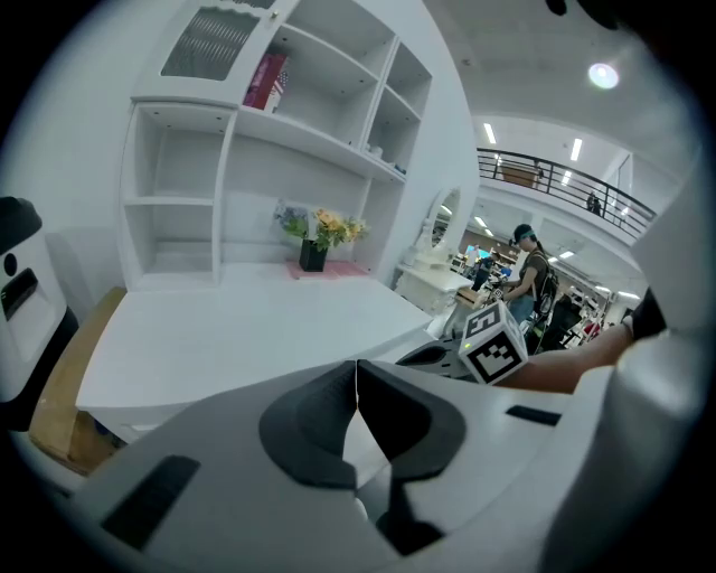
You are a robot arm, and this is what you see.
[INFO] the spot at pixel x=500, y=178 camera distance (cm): 280.3
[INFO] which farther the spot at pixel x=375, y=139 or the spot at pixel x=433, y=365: spot at pixel x=375, y=139
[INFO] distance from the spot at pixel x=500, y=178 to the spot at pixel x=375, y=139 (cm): 416.1
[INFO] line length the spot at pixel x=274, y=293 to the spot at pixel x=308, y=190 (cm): 50.3
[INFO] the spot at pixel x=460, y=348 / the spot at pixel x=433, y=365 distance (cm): 6.3
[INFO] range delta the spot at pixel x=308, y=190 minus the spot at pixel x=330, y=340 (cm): 31.3
